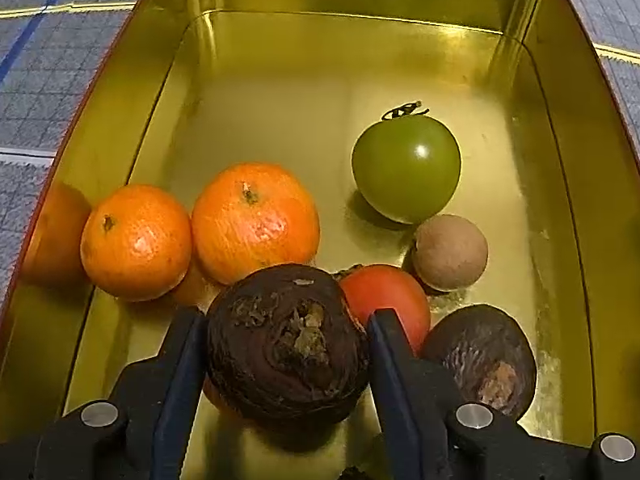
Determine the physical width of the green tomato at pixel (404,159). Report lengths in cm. 3.6
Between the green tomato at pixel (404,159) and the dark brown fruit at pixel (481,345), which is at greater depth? green tomato
